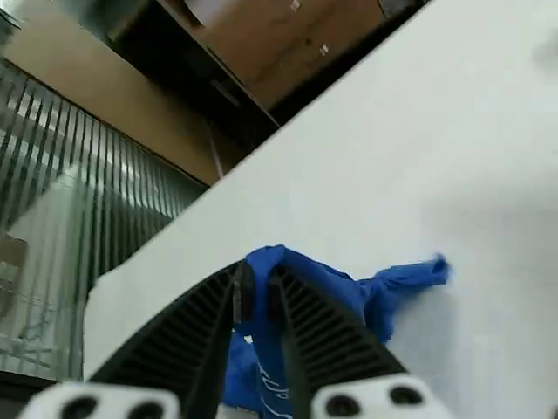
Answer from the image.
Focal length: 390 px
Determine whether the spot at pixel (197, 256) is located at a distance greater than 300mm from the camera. yes
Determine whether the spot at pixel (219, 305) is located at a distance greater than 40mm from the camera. yes
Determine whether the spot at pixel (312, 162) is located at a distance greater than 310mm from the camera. yes
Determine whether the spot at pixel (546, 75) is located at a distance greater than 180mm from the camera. yes
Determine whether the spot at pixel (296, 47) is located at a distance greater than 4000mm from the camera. no
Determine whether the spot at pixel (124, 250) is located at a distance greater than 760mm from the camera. yes
